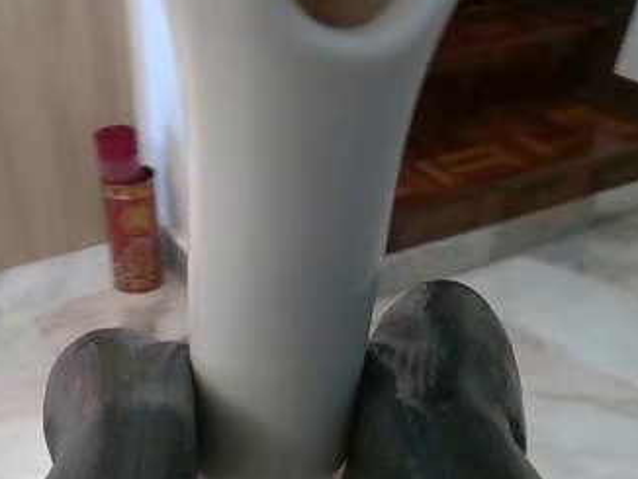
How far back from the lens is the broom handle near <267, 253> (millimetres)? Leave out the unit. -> 77
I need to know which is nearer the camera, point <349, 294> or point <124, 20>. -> point <349, 294>
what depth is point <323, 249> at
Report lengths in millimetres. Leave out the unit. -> 78
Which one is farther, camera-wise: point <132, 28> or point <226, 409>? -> point <132, 28>
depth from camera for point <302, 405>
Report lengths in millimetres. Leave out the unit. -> 86
